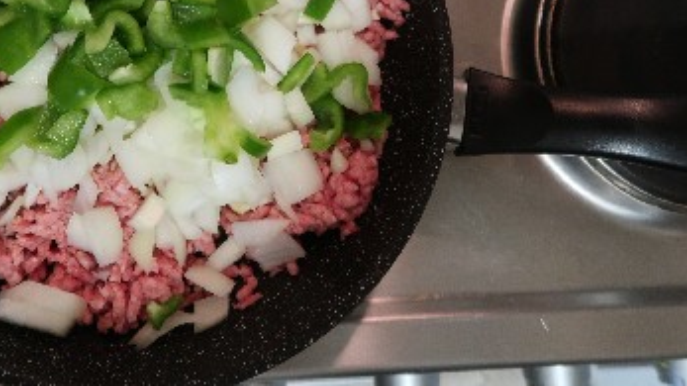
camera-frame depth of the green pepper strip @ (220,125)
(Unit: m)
approximately 0.572 meters

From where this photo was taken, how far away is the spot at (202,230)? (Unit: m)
approximately 0.591 meters

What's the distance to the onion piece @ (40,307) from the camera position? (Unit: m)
approximately 0.576 meters

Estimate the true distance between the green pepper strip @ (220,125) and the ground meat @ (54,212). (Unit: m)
approximately 0.076 meters

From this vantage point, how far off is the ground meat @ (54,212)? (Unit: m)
approximately 0.584 meters

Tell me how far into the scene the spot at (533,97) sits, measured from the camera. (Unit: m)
approximately 0.585 meters

